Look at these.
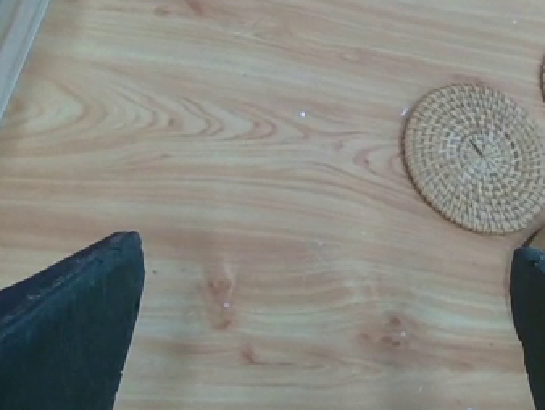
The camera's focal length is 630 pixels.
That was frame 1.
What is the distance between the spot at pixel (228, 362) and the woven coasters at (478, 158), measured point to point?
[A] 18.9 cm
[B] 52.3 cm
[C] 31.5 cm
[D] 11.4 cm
[A]
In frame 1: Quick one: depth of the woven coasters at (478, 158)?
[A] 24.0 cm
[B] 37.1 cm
[B]
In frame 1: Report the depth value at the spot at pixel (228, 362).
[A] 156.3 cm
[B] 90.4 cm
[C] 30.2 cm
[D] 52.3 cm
[C]
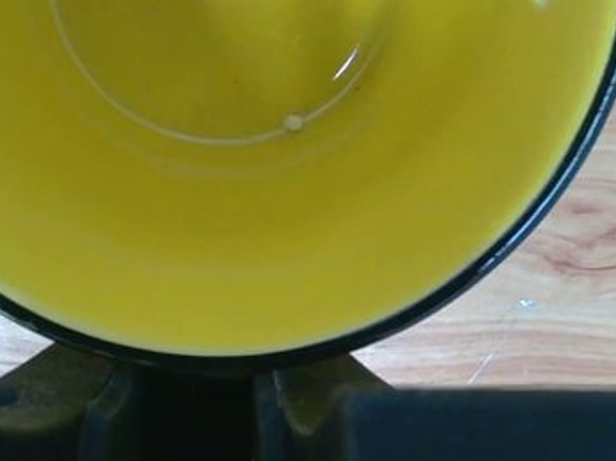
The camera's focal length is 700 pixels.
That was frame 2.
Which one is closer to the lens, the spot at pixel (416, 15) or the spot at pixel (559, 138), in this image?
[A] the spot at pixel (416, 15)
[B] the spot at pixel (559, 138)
[B]
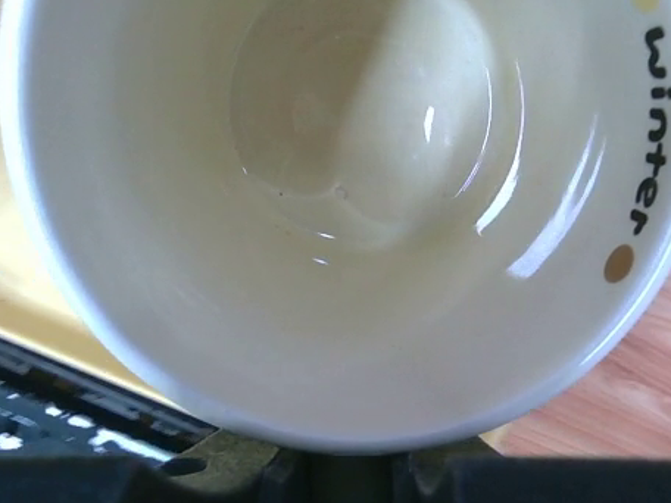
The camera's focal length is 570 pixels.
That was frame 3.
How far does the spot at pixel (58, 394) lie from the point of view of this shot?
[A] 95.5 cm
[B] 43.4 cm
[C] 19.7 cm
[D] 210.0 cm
[C]
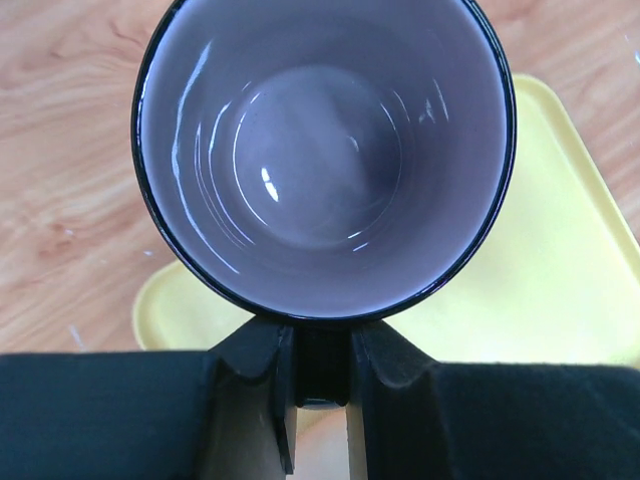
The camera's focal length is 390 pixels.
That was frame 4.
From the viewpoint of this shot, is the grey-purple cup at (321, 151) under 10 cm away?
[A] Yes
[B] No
[B]
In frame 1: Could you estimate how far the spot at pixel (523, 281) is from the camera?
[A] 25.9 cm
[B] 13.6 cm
[B]
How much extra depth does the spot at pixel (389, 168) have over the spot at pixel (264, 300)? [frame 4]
3.0 cm
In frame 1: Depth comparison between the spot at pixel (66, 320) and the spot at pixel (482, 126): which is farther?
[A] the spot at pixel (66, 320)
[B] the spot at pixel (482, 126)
[B]
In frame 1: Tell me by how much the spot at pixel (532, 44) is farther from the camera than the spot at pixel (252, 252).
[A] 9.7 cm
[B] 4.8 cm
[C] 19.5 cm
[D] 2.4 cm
[A]
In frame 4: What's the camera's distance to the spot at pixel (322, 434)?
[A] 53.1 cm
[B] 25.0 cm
[B]
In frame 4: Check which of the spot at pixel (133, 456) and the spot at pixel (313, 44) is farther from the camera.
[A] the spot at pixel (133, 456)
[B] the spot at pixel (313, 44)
[B]
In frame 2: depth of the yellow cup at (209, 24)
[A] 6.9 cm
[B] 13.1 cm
[B]
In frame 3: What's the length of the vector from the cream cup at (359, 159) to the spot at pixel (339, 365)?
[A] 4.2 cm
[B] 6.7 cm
[B]
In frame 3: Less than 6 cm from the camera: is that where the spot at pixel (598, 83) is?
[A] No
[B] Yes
[A]
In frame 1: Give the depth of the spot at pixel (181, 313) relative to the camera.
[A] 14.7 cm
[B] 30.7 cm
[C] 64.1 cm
[B]
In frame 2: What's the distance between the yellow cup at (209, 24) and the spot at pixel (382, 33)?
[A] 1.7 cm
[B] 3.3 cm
[B]
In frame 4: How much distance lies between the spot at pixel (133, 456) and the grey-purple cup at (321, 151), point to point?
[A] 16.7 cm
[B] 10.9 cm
[B]
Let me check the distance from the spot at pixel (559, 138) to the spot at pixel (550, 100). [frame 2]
0.5 cm
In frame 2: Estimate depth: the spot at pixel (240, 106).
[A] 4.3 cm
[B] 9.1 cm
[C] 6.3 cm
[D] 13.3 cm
[D]
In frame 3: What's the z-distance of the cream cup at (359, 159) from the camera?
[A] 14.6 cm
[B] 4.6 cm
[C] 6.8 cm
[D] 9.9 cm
[A]
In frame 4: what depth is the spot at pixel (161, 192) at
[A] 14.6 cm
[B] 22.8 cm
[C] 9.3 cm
[C]
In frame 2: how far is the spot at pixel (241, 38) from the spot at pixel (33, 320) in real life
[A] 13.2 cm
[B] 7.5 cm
[B]
